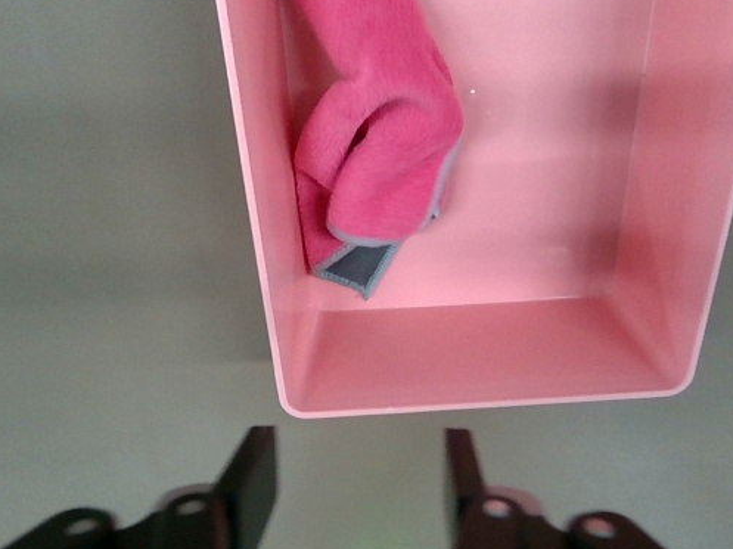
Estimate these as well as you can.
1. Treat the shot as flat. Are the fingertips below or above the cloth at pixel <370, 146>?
Below
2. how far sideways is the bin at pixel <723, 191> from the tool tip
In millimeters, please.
178mm right
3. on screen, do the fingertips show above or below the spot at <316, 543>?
Above
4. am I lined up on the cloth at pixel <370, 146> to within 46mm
No
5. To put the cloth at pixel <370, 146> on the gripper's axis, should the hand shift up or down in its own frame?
Up
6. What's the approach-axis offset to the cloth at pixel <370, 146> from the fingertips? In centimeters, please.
About 18.1cm
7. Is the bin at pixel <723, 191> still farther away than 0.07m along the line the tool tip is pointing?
Yes
